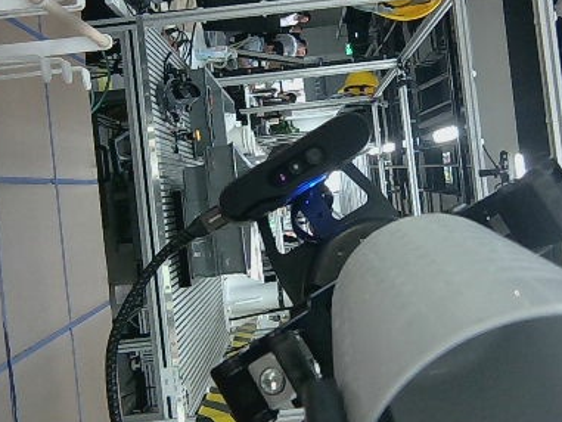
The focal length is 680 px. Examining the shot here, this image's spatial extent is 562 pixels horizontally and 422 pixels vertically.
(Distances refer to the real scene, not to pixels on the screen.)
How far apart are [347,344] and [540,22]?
1.390 meters

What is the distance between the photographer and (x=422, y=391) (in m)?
0.209

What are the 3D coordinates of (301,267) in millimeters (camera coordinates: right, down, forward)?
(9, 25, 309)

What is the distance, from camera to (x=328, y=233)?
1.011 ft

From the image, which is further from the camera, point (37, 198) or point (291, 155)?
point (37, 198)

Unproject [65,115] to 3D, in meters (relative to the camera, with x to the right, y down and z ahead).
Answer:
(-0.381, -0.169, 1.207)

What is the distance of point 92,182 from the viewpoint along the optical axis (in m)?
1.334

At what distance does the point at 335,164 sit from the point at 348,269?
135 millimetres

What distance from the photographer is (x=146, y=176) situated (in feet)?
6.047

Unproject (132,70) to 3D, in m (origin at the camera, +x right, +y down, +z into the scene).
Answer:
(-0.407, -0.385, 1.851)

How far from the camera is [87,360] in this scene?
47.86 inches

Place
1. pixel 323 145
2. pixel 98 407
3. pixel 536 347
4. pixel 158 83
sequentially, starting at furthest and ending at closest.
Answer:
1. pixel 158 83
2. pixel 98 407
3. pixel 323 145
4. pixel 536 347

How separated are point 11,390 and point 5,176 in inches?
11.19

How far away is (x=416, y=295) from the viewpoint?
147 mm

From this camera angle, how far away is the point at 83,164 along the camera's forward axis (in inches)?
50.32

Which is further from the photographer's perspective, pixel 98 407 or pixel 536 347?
pixel 98 407

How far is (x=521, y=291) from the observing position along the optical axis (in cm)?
13.1

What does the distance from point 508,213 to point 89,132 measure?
3.894 feet

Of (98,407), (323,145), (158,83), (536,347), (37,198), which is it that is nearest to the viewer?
(536,347)

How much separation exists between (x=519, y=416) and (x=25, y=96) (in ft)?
3.237

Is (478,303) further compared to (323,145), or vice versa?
(323,145)

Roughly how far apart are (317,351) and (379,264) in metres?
0.073

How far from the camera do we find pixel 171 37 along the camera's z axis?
2.293 m
